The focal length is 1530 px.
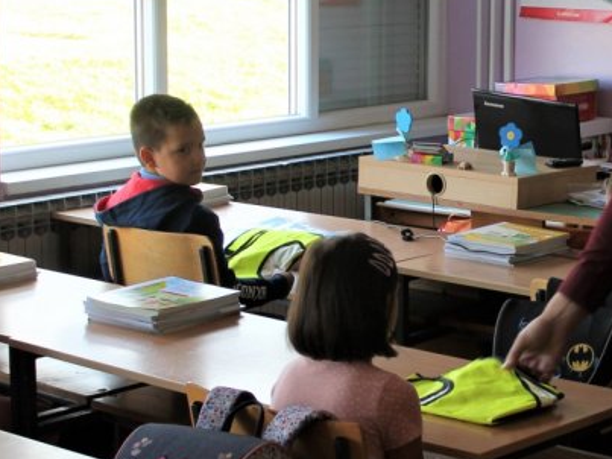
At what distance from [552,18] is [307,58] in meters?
1.08

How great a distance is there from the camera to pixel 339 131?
665 cm

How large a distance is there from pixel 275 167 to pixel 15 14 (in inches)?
45.9

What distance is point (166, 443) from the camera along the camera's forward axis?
8.50 ft

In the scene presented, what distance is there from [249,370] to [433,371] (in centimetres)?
40

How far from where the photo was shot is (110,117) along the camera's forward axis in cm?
588

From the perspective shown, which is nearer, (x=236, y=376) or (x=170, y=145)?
(x=236, y=376)

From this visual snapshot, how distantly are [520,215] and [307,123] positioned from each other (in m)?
1.85

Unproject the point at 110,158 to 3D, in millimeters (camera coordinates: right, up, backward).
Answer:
(-733, 266, -5820)

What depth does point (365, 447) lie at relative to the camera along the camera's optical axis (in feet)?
8.65

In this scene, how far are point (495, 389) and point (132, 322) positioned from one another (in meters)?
1.04

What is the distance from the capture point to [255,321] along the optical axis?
3791 millimetres

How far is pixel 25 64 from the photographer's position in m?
5.57

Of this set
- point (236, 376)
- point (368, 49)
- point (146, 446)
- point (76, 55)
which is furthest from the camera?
point (368, 49)

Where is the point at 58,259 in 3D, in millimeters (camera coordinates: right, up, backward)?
(-845, -100, -5344)

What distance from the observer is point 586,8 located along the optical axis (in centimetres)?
643

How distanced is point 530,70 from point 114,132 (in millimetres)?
1933

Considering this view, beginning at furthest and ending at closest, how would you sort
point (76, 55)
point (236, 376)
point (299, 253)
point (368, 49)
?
point (368, 49) → point (76, 55) → point (299, 253) → point (236, 376)

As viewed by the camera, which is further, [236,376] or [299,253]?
[299,253]

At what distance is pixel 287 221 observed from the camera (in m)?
5.19

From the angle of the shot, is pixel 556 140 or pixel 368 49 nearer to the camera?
pixel 556 140

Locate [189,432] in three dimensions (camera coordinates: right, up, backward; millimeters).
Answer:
(-194, -338, -2602)

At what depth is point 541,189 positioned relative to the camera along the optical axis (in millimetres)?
4946
